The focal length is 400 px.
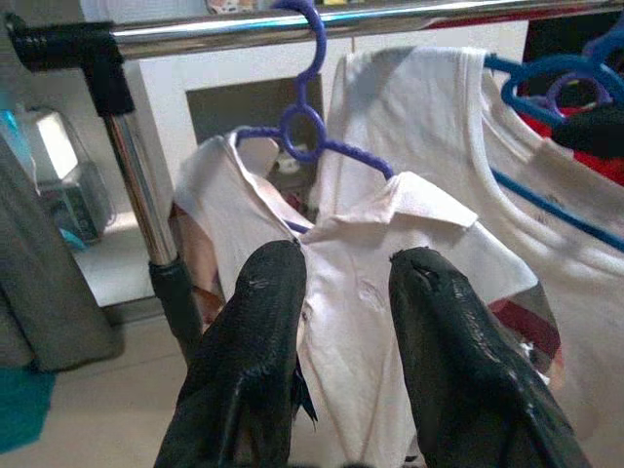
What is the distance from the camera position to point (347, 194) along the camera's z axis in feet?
1.143

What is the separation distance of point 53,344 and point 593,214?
3.656ft

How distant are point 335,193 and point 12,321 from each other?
939mm

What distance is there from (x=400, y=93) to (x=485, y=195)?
4.17 inches

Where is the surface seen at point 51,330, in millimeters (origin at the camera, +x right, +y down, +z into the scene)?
(-632, 230, 938)

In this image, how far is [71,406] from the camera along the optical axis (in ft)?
3.083

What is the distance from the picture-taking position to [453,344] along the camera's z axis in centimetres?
6.4

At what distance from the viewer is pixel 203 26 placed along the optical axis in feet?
0.778

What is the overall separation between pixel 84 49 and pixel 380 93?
8.41 inches

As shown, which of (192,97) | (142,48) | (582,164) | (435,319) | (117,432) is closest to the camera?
(435,319)

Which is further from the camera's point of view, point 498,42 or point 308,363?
point 498,42

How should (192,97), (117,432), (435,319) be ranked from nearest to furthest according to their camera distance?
(435,319) → (192,97) → (117,432)

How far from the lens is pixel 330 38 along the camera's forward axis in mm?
264

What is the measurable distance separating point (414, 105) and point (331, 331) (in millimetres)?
198

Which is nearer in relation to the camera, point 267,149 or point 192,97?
point 267,149

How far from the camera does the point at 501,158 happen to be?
317 millimetres

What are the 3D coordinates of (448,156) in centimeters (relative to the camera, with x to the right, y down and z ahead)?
(10.3, -6.0, 30.8)

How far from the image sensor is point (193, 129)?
0.683 meters

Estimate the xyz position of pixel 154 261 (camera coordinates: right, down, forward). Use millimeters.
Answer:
(-119, 21, 291)

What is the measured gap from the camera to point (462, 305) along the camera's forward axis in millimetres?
70

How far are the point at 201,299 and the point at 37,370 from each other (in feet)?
2.987

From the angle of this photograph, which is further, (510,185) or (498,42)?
(498,42)

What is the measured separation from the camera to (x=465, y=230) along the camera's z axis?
0.815 feet
